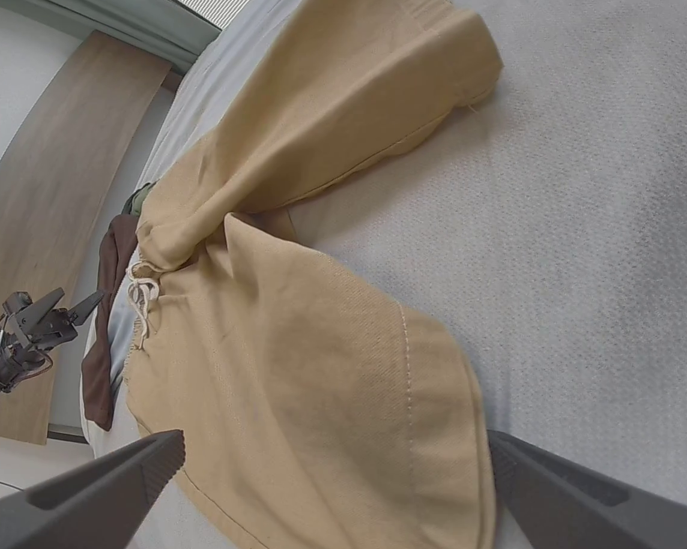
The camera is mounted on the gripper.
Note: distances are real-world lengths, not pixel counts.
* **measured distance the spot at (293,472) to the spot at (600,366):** 0.133 m
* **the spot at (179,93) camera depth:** 1.004 m
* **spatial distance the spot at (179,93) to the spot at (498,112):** 1.285 m
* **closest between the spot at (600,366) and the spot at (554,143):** The spot at (600,366)
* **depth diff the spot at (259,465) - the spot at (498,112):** 0.026 m
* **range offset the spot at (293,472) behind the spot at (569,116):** 0.034 m
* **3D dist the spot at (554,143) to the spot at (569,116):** 0.014 m
